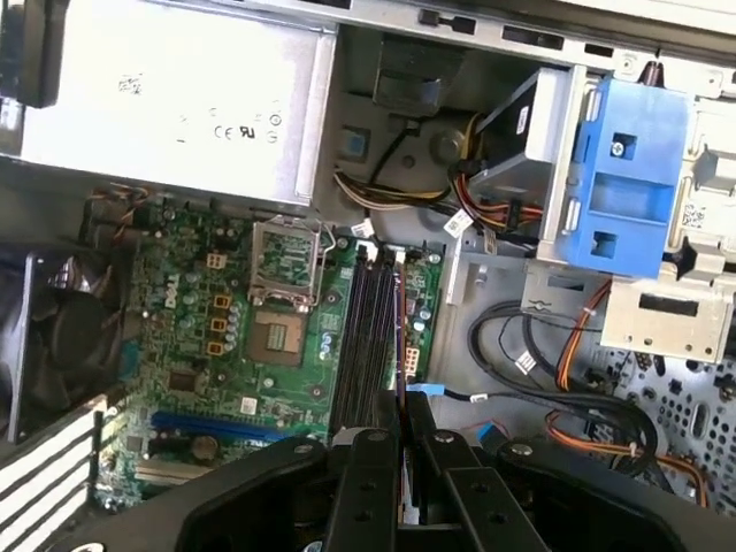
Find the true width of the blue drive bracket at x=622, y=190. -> 1.8 inches
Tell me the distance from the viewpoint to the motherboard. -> 13.8 inches
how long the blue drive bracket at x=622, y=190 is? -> 3.2 inches
